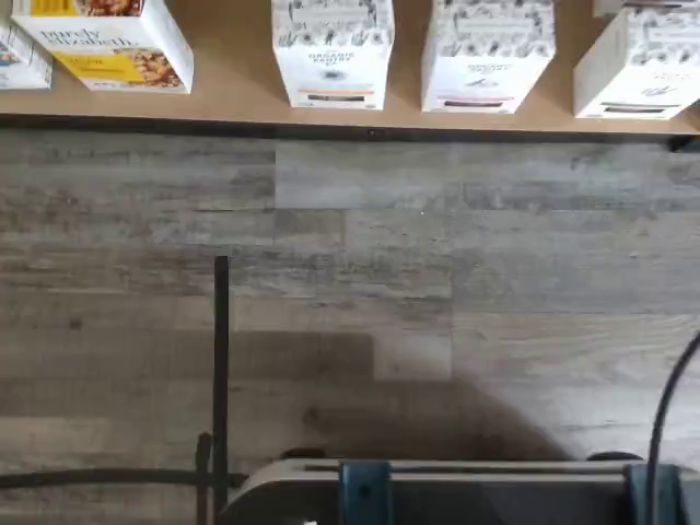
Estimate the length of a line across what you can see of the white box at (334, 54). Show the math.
True size ≈ 12.0 cm
Endpoints: (276, 54), (389, 54)
Size in pixels = 389 - 276 = 113 px
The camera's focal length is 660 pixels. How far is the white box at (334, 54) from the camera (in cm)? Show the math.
Distance from the camera = focal length · true size / size in pixels = 660 · 12.0 / 113 = 70.1 cm
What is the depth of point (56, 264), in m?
0.912
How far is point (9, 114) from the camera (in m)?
0.874
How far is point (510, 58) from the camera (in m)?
0.680
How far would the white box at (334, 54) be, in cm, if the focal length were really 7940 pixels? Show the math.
Distance from the camera = focal length · true size / size in pixels = 7940 · 12.0 / 113 = 843.2 cm
